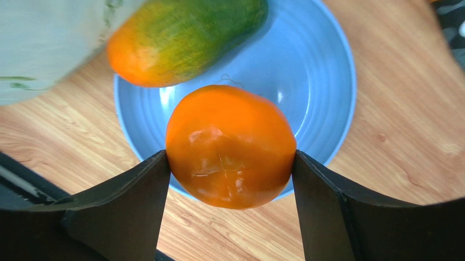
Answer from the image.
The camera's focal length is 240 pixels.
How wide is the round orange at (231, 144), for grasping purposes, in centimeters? I'd say 7.3 cm.
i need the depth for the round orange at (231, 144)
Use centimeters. 11.9 cm from the camera.
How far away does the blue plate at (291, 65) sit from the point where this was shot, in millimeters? The blue plate at (291, 65) sits about 207 mm away.
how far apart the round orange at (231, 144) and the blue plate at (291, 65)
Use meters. 0.122 m
